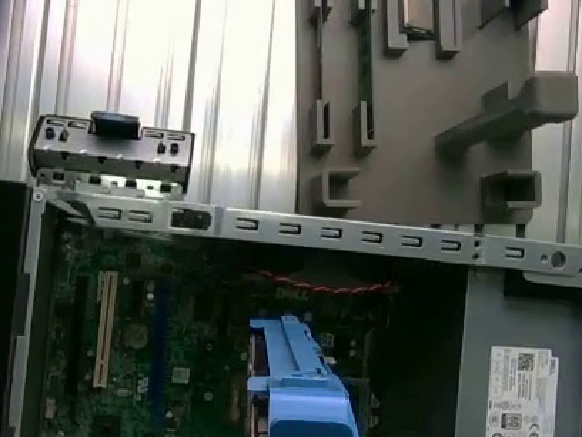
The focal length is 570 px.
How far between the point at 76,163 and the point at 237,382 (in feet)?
0.694

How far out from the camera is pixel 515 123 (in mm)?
395

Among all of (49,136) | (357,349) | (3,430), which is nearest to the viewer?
(3,430)

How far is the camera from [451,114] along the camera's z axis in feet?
1.618

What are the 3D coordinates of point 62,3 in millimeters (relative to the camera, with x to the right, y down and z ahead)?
(-182, -170, 447)

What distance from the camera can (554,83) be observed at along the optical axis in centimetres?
35.8

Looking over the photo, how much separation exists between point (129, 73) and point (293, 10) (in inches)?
5.76

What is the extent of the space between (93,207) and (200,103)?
0.210 m

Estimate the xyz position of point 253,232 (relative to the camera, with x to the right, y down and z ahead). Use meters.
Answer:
(-0.019, 0.007, 0.286)

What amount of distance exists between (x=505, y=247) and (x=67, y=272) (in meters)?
0.301

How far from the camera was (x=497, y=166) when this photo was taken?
0.497 m

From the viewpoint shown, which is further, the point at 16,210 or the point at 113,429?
the point at 113,429

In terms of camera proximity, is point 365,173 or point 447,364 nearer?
point 447,364

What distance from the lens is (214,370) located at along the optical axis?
427mm

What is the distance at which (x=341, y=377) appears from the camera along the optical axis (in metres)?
0.429

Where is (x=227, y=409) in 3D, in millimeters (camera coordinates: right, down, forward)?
(-49, 148, 426)

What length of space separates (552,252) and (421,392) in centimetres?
11.9

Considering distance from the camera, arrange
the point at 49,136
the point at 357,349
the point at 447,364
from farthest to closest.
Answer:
the point at 357,349, the point at 447,364, the point at 49,136

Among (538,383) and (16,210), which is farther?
(538,383)

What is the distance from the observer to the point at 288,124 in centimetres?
47.3

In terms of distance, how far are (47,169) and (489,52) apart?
381 mm

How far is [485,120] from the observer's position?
0.414 meters

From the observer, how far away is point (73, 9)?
44.8 centimetres
